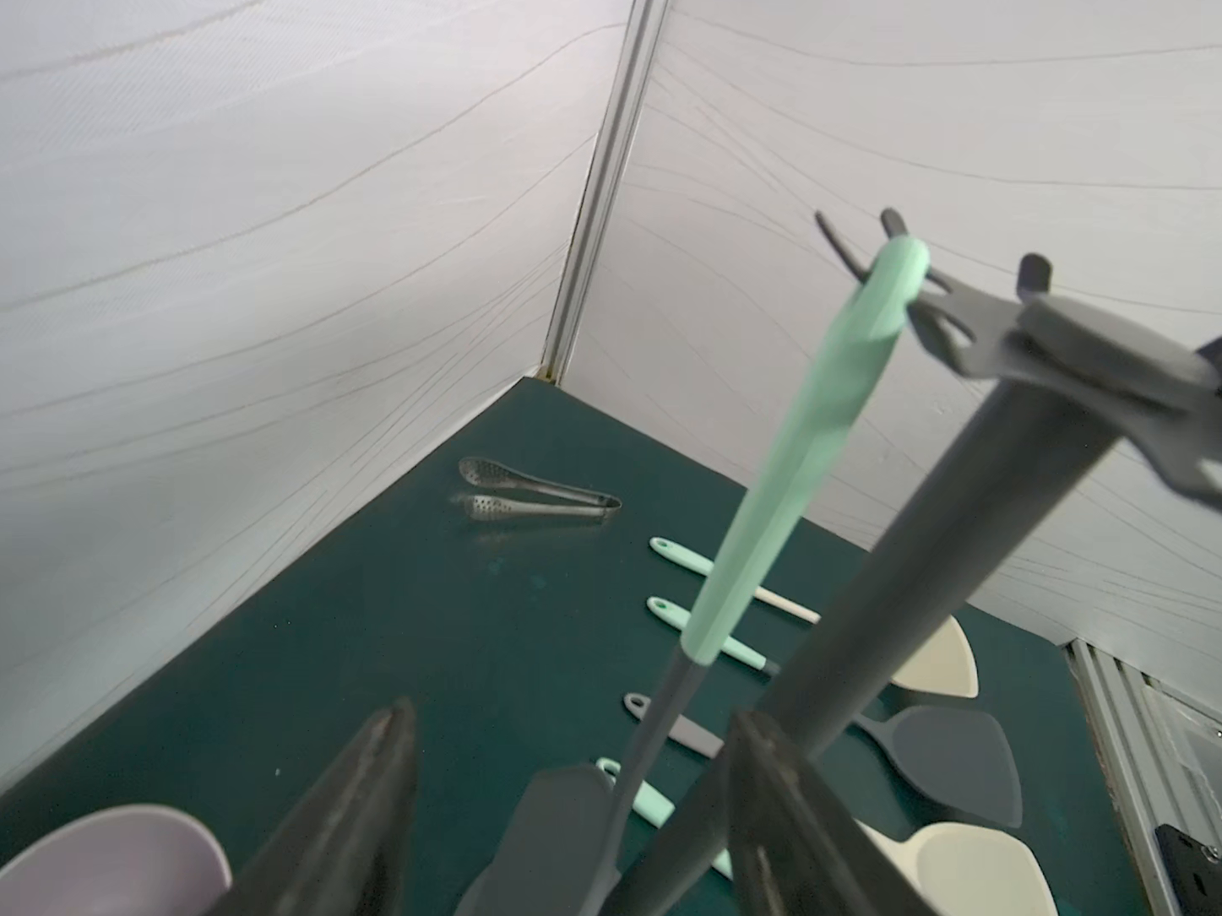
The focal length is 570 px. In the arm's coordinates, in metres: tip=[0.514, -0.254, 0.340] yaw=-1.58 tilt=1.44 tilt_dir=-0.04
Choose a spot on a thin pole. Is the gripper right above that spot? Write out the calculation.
Thin pole: pixel (997, 530)
Where the gripper would land: below the image
Gap right in the image ≈ 0.066 m
Gap up in the image ≈ 0.021 m
Image right, in the arm's axes = (cos(yaw), sin(yaw)) = (cos(-1.58), sin(-1.58)) = (-0.009, -1.000)
Image up, in the arm's axes = (-sin(yaw), cos(yaw)) = (1.000, -0.009)
Move = gap right × image right + gap up × image up = 0.066 × (-0.009, -1.000) + 0.021 × (1.000, -0.009) = (0.020, -0.066) m
New position = tip + move = (0.514, -0.254) + (0.020, -0.066) = (0.534, -0.320) m
Length of the move = √(0.020² + (-0.066)²) = 0.069 m
Lined up (within 0.02 m)? 0.069 ≥ 0.02, so no
